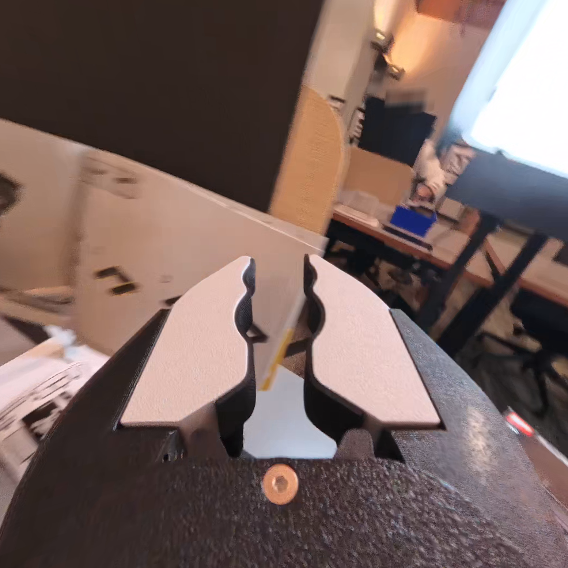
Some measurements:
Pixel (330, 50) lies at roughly 369.0 cm from the camera.
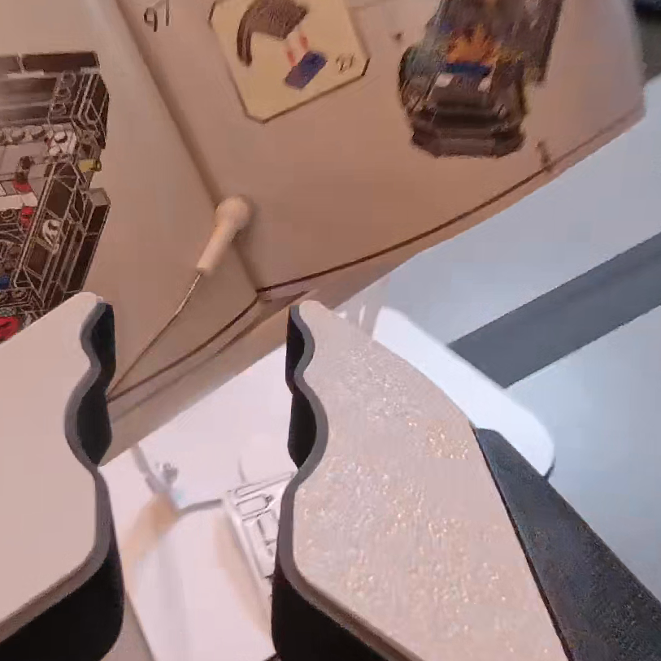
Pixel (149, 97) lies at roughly 18.0 cm from the camera.
